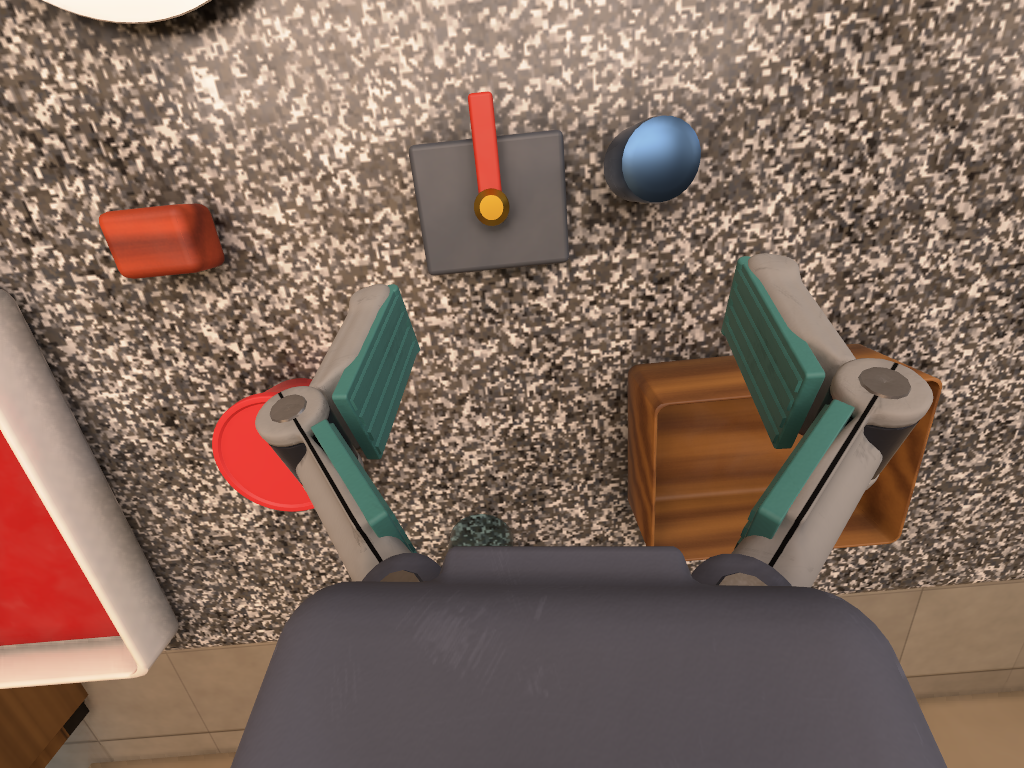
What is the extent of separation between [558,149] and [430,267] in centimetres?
13.6

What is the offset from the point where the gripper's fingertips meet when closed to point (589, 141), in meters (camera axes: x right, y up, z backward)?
(0.047, 0.170, -0.237)

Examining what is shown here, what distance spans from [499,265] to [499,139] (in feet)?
0.308

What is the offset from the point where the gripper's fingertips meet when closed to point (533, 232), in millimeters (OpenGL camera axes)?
(3, 103, -250)

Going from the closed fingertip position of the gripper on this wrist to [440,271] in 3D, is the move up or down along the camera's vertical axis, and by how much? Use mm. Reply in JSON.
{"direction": "up", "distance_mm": 74}

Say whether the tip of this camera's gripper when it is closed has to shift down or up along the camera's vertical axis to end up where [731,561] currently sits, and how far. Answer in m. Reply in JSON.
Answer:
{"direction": "down", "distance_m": 0.046}

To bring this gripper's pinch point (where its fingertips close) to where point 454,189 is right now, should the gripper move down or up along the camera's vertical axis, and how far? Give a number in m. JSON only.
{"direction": "up", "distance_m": 0.132}

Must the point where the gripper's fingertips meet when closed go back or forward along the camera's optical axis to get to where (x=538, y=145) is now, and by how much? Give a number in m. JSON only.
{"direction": "forward", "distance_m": 0.225}

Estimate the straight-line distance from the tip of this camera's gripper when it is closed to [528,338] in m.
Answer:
0.300

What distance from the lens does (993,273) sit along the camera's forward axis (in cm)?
41.7

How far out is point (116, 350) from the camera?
0.431 metres

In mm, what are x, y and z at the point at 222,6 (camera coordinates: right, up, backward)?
(-206, 268, -335)

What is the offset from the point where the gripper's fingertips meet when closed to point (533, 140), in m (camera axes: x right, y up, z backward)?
(0.002, 0.164, -0.224)

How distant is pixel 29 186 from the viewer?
37.8 cm

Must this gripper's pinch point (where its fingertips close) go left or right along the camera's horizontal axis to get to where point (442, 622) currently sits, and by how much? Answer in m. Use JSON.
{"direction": "left", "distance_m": 0.022}

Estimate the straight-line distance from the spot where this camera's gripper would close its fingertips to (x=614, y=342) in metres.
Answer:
0.313

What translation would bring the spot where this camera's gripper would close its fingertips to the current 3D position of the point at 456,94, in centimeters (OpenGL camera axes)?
(-5.6, 19.9, -22.4)

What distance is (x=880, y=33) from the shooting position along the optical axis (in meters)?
0.347

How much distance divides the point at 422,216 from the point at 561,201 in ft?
0.367

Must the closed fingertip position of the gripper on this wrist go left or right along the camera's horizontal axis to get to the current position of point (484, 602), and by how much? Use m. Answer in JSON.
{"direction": "left", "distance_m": 0.017}
